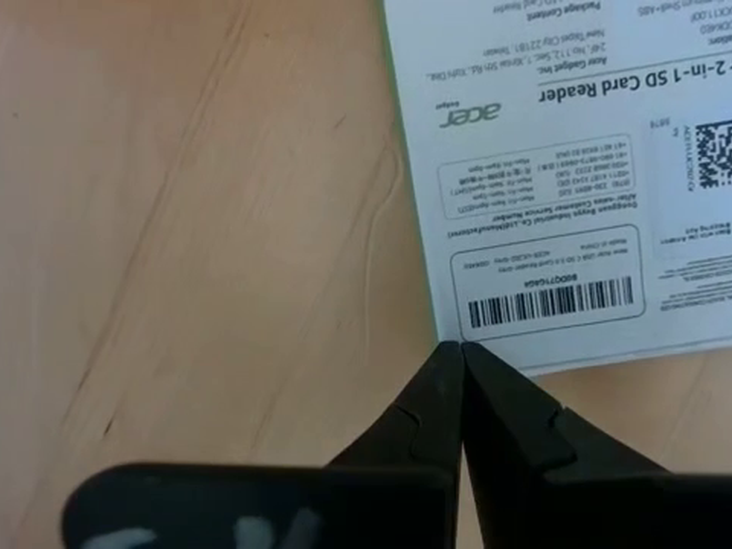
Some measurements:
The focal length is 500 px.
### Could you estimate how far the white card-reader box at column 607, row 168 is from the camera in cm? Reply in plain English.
I'd say 10.1 cm.

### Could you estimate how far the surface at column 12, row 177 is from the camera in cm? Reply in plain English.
I'd say 12.4 cm.

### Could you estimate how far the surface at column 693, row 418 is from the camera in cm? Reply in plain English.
I'd say 11.8 cm.

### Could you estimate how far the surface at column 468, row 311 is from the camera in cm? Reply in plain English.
I'd say 10.8 cm.

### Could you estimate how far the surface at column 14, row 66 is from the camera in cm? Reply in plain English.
I'd say 12.2 cm.

